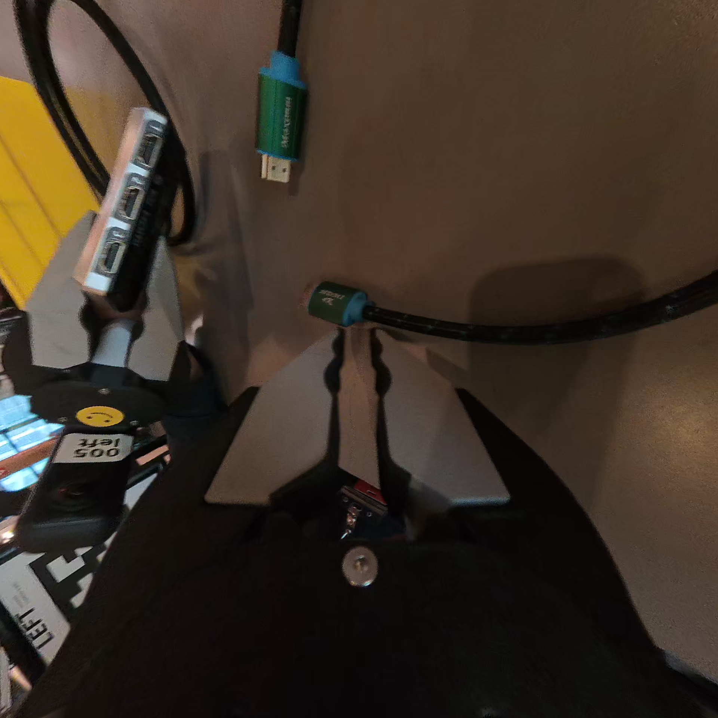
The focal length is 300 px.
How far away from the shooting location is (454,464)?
0.071 meters

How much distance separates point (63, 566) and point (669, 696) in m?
0.829

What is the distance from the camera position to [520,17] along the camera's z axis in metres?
0.078

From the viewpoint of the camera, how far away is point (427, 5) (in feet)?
0.294

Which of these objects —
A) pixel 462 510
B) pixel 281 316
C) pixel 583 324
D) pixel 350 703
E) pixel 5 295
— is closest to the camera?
pixel 350 703

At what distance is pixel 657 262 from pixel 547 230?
28 millimetres

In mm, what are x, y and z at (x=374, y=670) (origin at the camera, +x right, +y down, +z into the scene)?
(2, 41, 40)

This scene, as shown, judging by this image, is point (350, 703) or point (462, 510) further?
point (462, 510)

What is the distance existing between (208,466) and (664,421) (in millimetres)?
131

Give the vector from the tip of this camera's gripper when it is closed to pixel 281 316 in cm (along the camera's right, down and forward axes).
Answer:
(-5.3, -1.5, 5.3)

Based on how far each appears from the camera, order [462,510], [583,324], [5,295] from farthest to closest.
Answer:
[5,295] > [583,324] > [462,510]

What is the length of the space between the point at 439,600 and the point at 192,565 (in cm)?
4.2

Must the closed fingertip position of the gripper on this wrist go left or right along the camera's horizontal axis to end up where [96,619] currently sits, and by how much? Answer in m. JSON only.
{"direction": "left", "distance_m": 0.040}

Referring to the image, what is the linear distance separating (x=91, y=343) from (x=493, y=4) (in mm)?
232

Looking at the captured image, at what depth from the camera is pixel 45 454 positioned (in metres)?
3.740

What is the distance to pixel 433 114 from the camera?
100mm

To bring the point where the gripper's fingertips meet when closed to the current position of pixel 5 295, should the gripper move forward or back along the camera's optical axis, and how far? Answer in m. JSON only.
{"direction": "forward", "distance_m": 2.949}

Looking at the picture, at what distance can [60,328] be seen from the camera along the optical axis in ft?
0.540

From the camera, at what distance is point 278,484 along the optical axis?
0.067 metres

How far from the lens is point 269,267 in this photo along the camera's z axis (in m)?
0.192

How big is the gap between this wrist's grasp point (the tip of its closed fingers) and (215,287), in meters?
0.160

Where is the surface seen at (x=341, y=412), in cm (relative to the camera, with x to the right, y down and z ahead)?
(-1.2, 3.6, 20.6)

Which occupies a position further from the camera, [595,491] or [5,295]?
[5,295]

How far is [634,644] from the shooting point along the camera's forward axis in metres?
0.045

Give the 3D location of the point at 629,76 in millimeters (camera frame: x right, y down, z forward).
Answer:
(64, -67, 71)

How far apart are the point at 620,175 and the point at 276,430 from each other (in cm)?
11.2

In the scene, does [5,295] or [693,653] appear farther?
[5,295]
